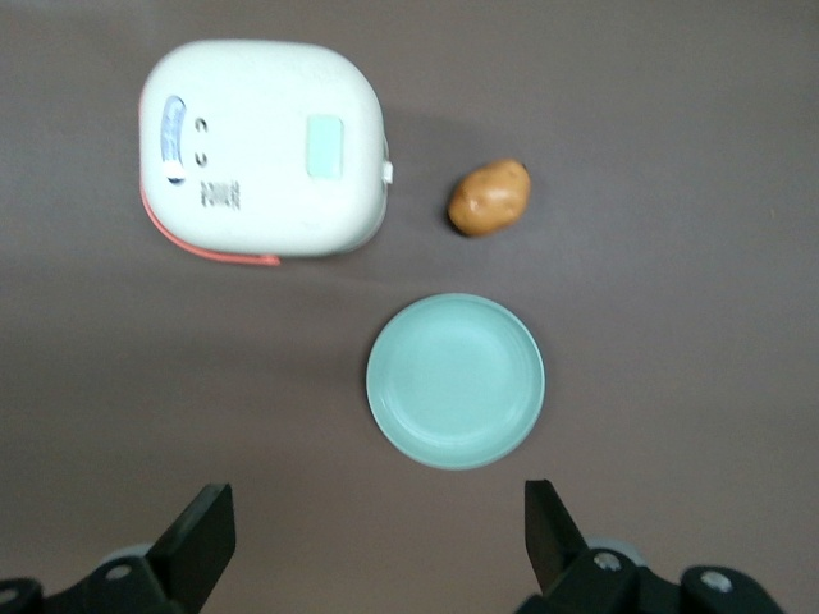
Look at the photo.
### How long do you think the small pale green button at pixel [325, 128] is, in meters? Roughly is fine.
0.05 meters

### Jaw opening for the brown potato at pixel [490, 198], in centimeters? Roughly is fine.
9 centimeters

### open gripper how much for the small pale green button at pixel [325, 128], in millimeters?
26 millimeters

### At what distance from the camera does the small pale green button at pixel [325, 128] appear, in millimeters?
364 millimeters

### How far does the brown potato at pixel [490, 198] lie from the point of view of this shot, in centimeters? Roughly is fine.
50 centimeters

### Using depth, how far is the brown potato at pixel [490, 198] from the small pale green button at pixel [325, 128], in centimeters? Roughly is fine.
20 centimeters

